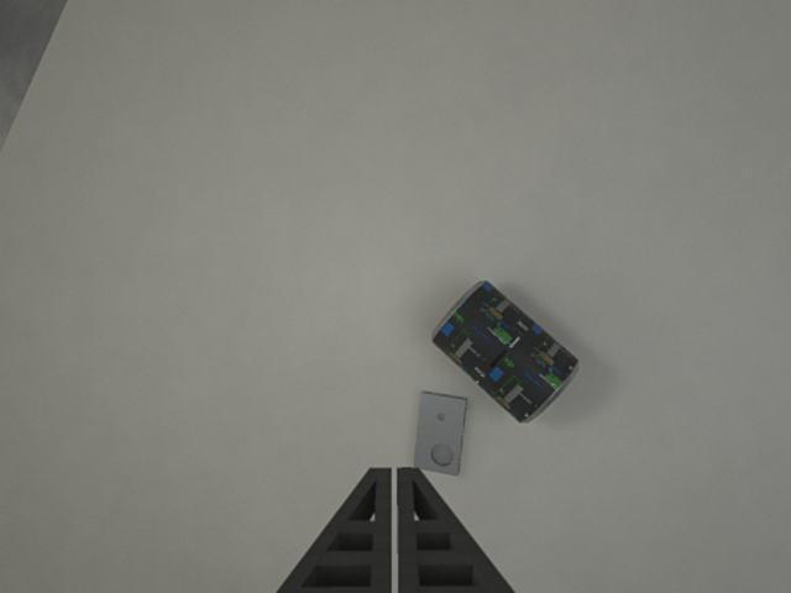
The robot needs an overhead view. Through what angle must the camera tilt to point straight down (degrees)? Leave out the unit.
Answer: 15
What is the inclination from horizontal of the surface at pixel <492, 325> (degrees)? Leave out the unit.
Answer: 21
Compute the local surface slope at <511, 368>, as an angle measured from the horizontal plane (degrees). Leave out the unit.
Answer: 5
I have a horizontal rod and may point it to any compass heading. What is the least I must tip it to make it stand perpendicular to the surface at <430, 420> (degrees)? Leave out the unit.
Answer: 89
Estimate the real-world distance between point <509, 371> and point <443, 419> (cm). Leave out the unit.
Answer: 11.0
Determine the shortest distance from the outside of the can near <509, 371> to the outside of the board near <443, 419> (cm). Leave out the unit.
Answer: 3.0
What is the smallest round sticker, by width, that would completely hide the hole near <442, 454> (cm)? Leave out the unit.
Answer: 2.2
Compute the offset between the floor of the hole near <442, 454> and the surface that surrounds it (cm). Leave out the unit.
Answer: 0.7
